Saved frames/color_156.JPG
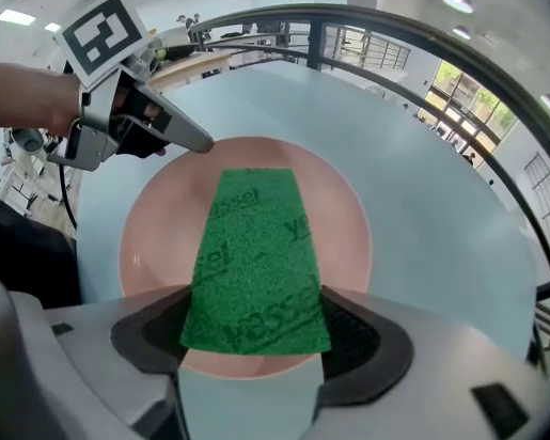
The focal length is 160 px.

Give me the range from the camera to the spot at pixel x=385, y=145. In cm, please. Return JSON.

{"value_cm": 27.3}

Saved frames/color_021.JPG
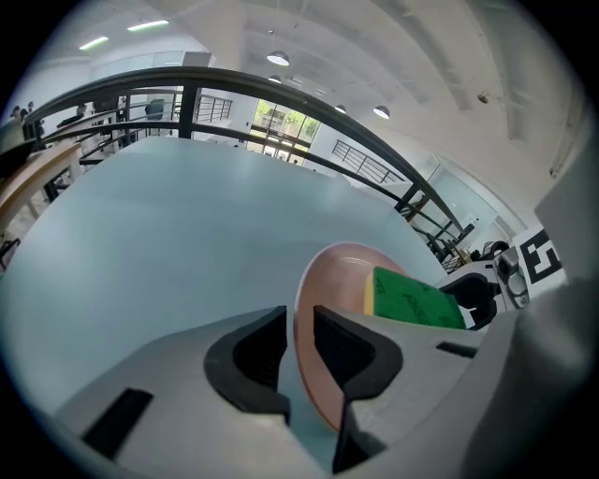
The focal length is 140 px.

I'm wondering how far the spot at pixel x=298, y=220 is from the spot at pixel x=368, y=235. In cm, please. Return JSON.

{"value_cm": 20.9}

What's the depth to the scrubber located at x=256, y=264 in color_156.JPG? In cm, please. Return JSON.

{"value_cm": 10.3}

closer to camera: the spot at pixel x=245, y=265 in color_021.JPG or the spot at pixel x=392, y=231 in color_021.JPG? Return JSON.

{"value": "spot at pixel x=245, y=265 in color_021.JPG"}

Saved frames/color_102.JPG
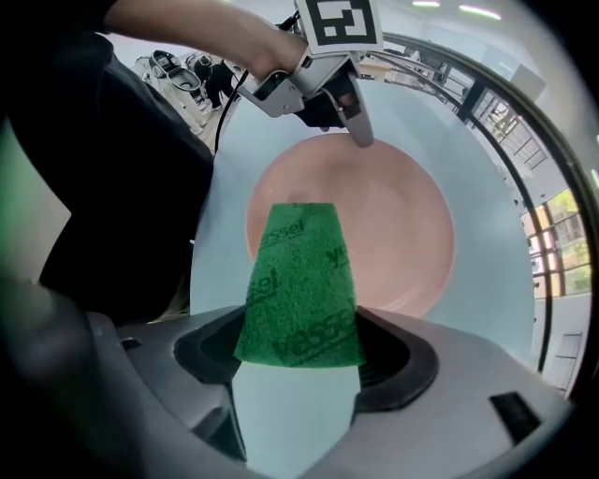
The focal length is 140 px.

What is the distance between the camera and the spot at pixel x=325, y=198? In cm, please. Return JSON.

{"value_cm": 19.1}

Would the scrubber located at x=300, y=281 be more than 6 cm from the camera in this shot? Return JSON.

{"value": true}

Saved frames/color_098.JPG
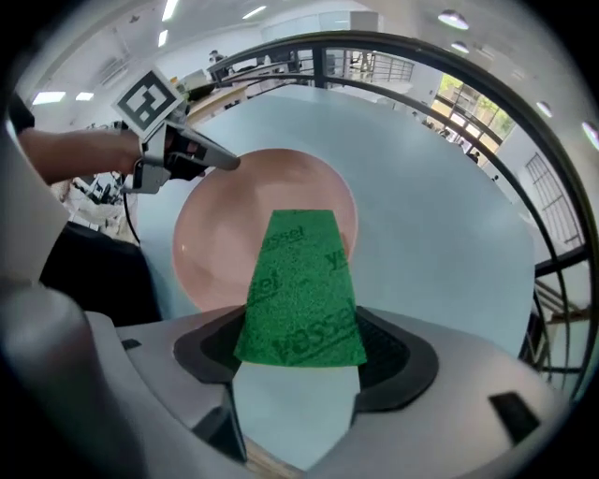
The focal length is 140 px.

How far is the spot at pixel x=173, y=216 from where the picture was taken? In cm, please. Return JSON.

{"value_cm": 24.0}

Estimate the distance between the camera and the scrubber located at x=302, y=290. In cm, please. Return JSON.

{"value_cm": 8.5}

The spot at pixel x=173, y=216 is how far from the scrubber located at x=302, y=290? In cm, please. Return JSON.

{"value_cm": 32.2}

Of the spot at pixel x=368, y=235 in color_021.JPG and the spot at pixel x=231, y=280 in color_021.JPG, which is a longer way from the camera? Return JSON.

{"value": "spot at pixel x=368, y=235 in color_021.JPG"}

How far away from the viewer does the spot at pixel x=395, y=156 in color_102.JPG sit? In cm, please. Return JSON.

{"value_cm": 16.2}

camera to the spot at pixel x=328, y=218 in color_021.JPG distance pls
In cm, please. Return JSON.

{"value_cm": 33.1}

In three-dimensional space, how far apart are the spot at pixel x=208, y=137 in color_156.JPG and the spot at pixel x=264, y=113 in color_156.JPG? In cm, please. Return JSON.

{"value_cm": 20.2}

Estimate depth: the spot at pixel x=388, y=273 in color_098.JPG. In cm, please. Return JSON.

{"value_cm": 17.7}

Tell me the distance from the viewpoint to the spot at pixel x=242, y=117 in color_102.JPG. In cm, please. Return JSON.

{"value_cm": 29.6}

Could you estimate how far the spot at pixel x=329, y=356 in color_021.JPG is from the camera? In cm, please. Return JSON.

{"value_cm": 7.7}

